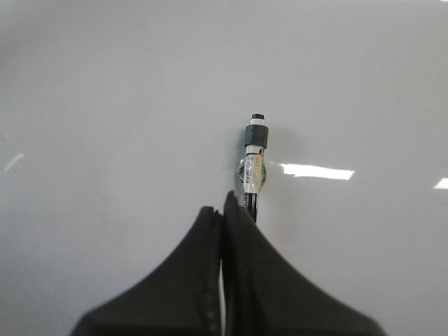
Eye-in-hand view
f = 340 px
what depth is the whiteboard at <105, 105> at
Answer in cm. 37 centimeters
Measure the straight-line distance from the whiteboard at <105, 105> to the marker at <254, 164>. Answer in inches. 7 inches
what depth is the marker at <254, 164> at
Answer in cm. 34 centimeters
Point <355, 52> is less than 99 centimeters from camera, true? yes
